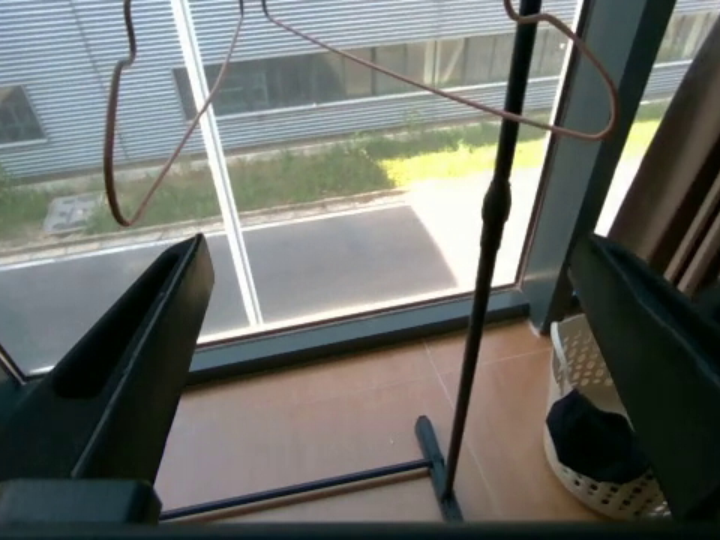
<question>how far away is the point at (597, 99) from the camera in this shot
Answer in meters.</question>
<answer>1.113 meters</answer>
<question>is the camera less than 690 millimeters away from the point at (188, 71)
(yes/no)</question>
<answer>No</answer>
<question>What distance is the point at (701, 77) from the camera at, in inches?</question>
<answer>43.8 inches</answer>
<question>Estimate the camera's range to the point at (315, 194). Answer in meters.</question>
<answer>1.312 meters</answer>
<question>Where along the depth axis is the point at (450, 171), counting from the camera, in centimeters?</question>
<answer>135.4 centimeters</answer>
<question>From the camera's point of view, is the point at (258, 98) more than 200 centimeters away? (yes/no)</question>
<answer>No</answer>
